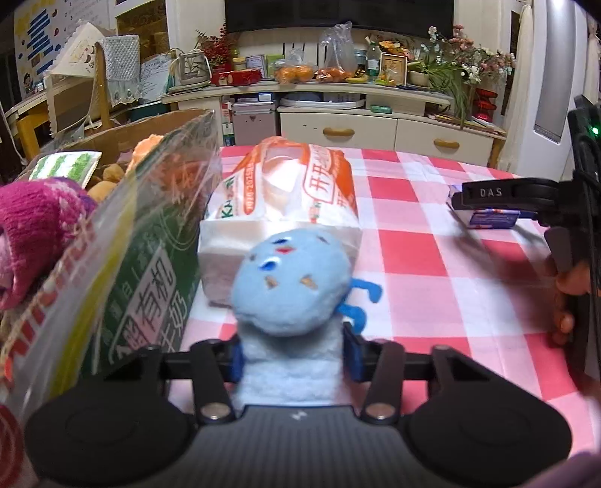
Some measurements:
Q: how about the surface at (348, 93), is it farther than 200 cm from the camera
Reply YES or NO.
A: NO
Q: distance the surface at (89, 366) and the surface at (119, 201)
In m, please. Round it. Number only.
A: 0.06
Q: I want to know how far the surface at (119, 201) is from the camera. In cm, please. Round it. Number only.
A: 9
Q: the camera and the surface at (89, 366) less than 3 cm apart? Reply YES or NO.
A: NO
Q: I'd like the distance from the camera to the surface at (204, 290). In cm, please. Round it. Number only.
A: 17
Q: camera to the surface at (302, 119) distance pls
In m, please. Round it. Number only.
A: 1.13
